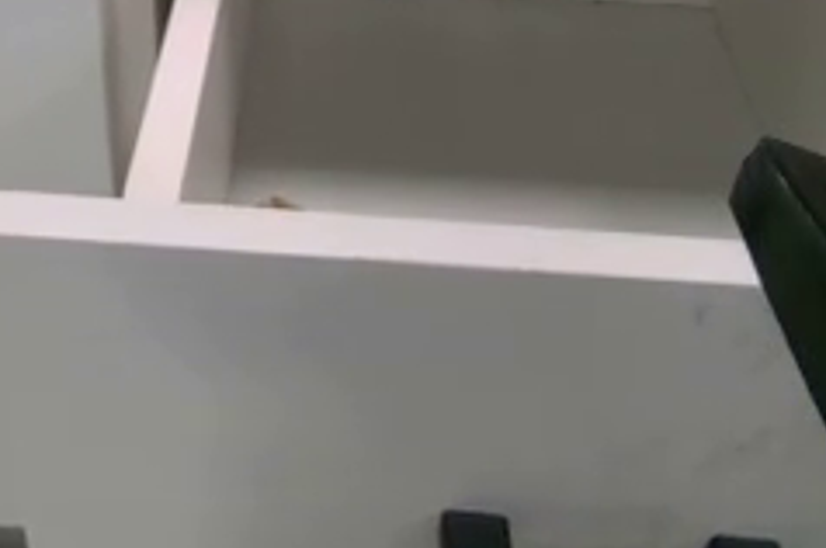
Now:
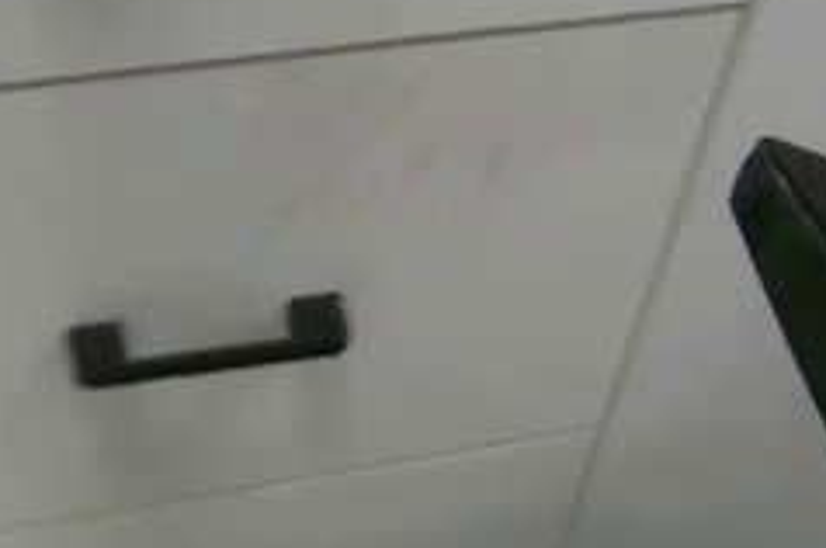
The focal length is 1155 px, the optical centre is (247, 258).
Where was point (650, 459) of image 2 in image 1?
out of view
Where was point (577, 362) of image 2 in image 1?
out of view
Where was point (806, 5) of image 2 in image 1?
out of view
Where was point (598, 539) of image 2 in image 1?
out of view
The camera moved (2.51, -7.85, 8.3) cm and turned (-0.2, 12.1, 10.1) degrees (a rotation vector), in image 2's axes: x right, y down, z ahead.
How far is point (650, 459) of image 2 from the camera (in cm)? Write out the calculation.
In image 1: out of view, so can't triangulate
Estimated depth ~ 55.0 cm
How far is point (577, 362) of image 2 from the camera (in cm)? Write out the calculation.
In image 1: out of view, so can't triangulate
Estimated depth ~ 48.7 cm
